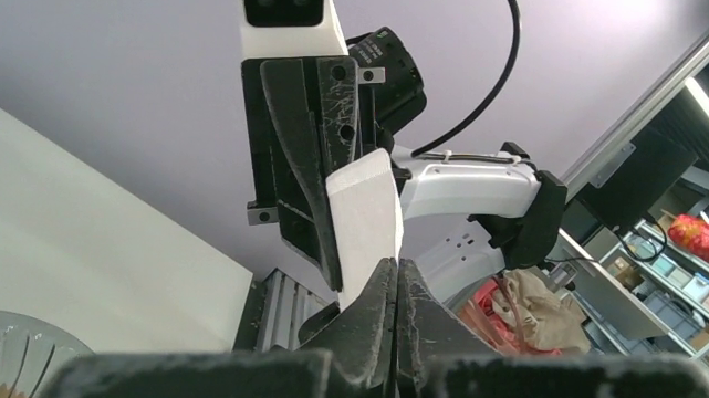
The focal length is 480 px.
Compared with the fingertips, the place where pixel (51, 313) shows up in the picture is lower.
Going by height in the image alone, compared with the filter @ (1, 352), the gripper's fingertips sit higher.
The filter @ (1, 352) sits 9.6 inches from the gripper's fingertips.
